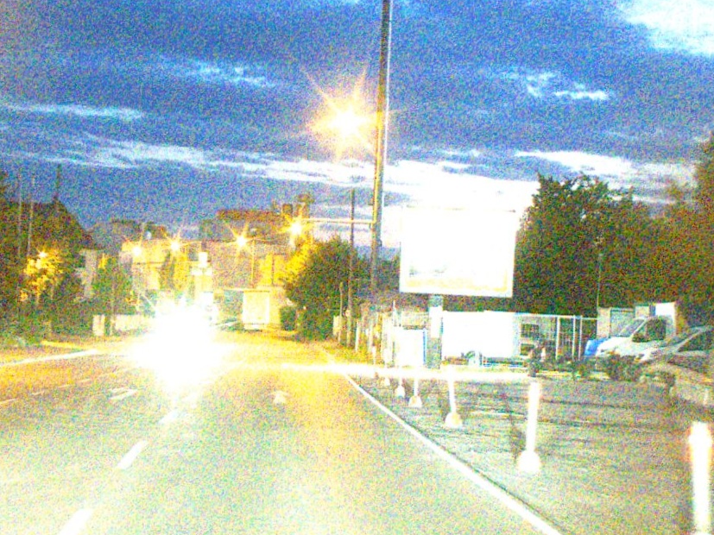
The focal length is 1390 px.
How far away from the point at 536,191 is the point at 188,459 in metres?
67.2

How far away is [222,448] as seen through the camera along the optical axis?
1599 cm

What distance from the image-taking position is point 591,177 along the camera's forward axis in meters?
80.0

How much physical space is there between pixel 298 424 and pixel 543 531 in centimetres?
950

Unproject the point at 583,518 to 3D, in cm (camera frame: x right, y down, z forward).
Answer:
(180, 191, 1127)

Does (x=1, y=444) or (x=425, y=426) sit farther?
(x=425, y=426)

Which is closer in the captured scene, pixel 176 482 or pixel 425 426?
pixel 176 482

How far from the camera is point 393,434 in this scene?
60.3 ft

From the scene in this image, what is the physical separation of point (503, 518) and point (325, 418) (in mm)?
10377

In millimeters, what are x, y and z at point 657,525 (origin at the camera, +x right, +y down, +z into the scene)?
(2317, 1909, 10939)

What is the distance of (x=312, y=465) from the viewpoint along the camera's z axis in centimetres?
1405

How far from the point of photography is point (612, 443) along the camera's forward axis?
1872 centimetres

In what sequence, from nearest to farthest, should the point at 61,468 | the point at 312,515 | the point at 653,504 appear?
the point at 312,515 → the point at 653,504 → the point at 61,468

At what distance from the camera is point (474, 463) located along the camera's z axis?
15.0m

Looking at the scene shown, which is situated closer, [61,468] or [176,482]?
[176,482]

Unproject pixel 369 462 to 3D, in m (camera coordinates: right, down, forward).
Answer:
(0.14, 1.99, 14.97)

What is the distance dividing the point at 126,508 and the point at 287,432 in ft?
24.9

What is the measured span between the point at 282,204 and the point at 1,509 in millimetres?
52512

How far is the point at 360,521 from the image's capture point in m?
10.4

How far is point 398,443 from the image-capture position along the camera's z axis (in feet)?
55.9

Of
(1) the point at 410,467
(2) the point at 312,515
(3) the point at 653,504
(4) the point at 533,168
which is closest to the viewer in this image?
(2) the point at 312,515

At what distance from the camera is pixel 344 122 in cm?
6336

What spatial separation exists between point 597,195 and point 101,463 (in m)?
65.1
